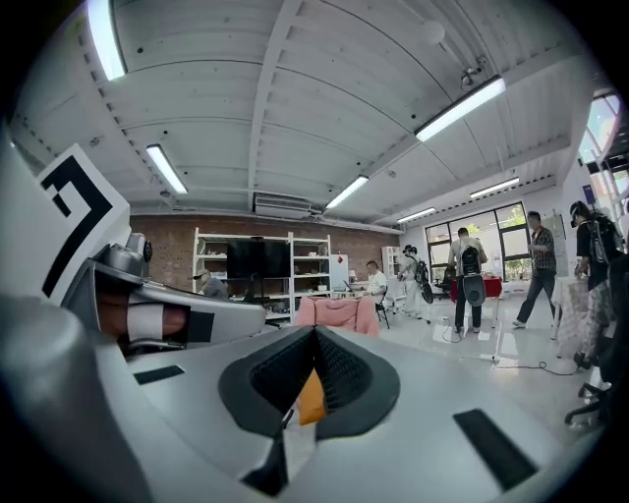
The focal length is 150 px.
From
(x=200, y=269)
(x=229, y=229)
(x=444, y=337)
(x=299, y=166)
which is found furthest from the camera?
(x=229, y=229)

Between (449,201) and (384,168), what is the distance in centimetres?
301.1

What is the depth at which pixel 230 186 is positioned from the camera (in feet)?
8.975

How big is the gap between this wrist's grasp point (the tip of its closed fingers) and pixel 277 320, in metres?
3.461

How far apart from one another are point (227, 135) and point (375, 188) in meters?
2.968

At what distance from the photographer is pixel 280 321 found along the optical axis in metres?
3.072

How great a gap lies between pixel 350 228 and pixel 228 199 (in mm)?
3690

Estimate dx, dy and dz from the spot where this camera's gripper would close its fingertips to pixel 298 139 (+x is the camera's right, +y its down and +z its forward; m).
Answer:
(-0.226, -1.639, 1.665)

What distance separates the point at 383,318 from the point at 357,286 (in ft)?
4.200

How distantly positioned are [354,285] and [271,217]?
2884 millimetres

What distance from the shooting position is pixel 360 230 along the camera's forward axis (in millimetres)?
4991

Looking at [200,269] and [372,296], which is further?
[200,269]

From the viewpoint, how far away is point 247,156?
1.995 meters

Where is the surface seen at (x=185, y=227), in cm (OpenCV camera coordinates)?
(-318.5, -65.1, 295.3)

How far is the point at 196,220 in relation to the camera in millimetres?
3082

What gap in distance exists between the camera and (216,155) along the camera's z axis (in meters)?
1.841

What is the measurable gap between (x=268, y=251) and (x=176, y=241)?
8.021ft

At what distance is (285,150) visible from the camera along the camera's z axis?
1.961 m

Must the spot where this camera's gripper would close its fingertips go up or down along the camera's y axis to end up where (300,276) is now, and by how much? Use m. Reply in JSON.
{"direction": "down", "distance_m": 0.446}

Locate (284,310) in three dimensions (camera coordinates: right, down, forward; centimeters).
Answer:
(-68.0, 127.5, 316.9)

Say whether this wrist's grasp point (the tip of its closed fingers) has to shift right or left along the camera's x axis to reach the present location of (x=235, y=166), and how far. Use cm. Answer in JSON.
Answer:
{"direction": "left", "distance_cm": 136.8}

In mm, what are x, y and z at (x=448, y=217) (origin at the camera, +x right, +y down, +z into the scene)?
(4351, -1184, 3826)

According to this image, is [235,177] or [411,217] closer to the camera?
[235,177]

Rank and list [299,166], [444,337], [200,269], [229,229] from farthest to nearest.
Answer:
1. [229,229]
2. [200,269]
3. [299,166]
4. [444,337]

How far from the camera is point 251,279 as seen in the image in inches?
90.34

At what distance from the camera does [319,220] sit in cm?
409.9

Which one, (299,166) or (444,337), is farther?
(299,166)
